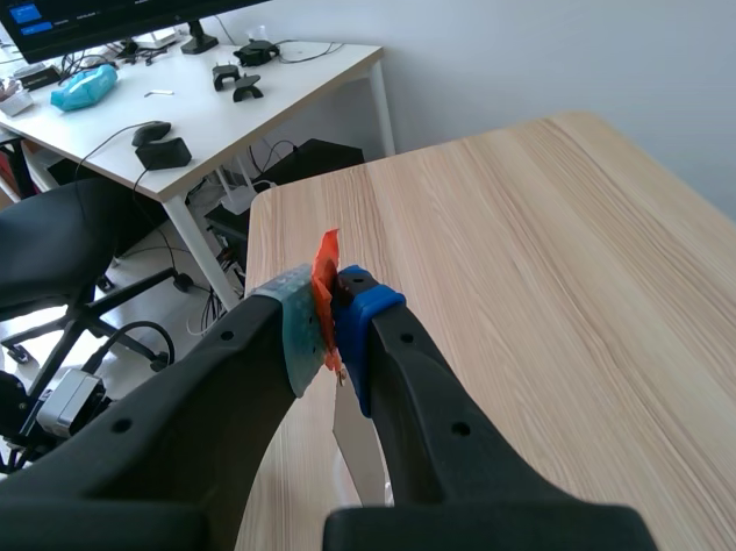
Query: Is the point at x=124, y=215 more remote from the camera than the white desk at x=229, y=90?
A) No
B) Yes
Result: B
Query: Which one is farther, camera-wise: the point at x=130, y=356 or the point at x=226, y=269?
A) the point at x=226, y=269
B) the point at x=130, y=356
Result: B
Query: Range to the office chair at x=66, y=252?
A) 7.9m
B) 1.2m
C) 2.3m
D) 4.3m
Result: B
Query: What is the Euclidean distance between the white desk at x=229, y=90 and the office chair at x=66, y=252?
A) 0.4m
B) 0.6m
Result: B
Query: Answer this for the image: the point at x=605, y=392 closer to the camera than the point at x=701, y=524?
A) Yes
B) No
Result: B
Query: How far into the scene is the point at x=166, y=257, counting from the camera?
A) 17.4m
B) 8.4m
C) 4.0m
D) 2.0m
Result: D
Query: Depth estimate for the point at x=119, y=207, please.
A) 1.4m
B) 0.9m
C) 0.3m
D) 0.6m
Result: A
